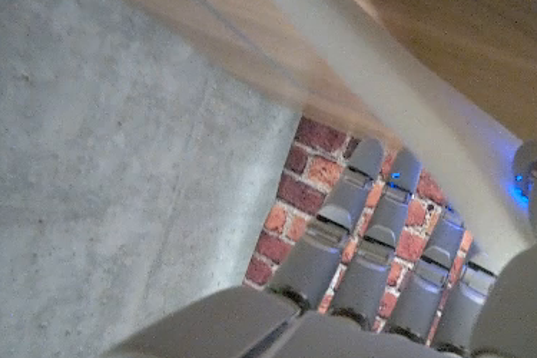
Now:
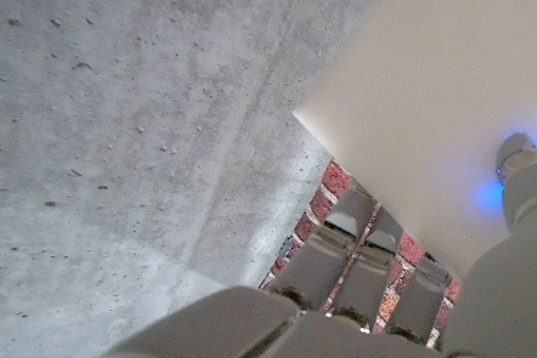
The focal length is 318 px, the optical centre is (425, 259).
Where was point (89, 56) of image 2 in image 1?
out of view
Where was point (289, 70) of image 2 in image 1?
[186, 224]
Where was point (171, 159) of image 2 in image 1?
[78, 338]
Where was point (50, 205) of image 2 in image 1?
out of view
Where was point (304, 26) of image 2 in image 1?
[193, 188]
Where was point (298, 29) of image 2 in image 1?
[188, 192]
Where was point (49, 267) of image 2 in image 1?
out of view
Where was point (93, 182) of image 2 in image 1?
out of view
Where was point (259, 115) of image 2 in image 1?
[163, 268]
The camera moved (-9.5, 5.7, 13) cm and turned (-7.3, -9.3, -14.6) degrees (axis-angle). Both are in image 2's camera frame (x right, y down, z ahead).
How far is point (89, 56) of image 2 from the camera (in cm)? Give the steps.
Match in image 1: out of view, so can't triangulate
Estimated depth ≈ 37.1 cm
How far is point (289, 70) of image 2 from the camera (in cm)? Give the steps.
Match in image 1: (186, 224)
Lens distortion: small, but non-square pixels can throw off triangulation
Estimated depth ≈ 58.6 cm
